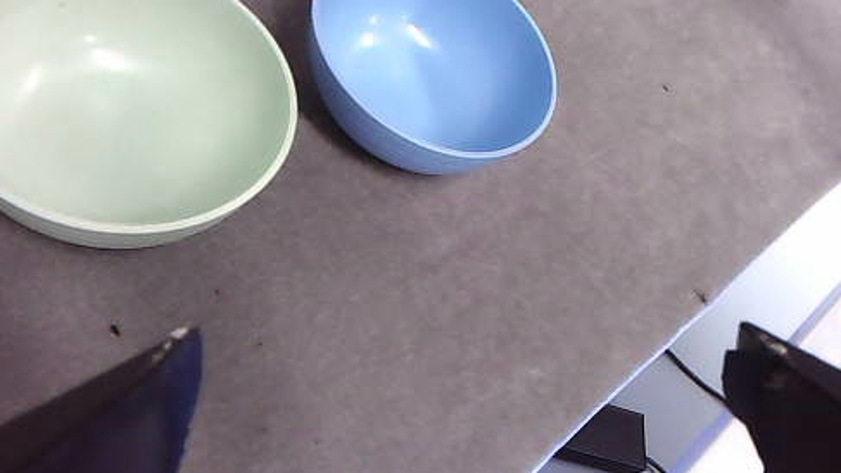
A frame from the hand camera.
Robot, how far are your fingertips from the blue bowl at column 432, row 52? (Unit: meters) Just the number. 0.346
